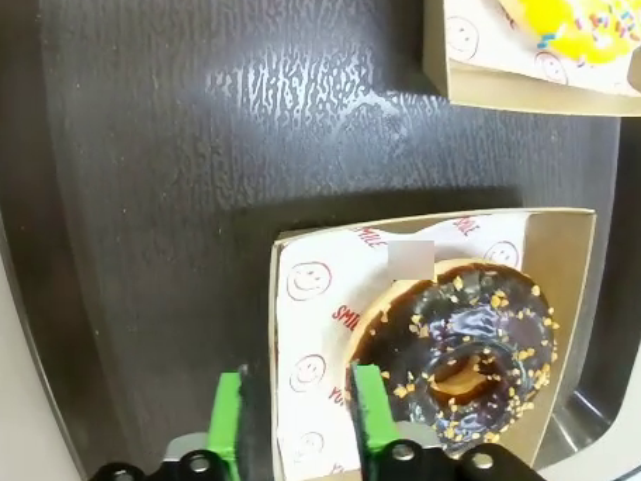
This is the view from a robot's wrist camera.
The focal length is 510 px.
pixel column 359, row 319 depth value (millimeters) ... 204
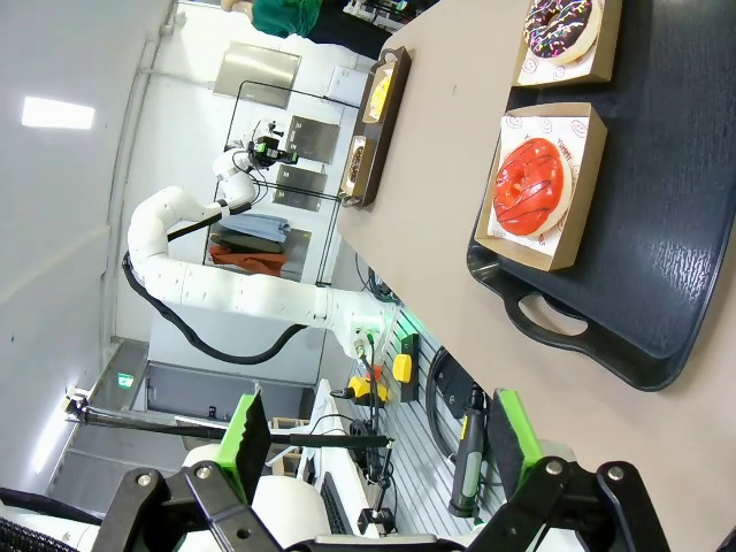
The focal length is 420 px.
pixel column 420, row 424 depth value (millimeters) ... 828
